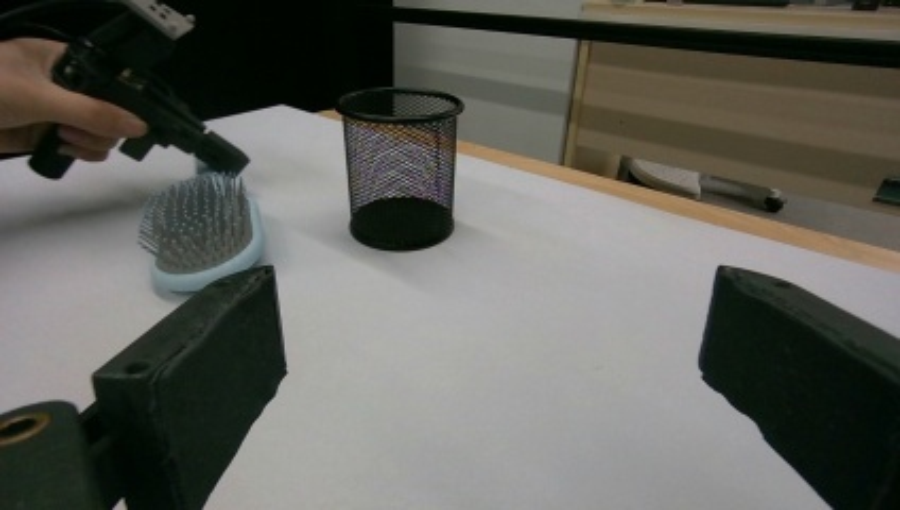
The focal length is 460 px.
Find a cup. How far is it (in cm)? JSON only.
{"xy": [406, 173], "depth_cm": 30.5}
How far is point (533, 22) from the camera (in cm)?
112.7
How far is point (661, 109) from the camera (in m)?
1.330
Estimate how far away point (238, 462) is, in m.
0.187
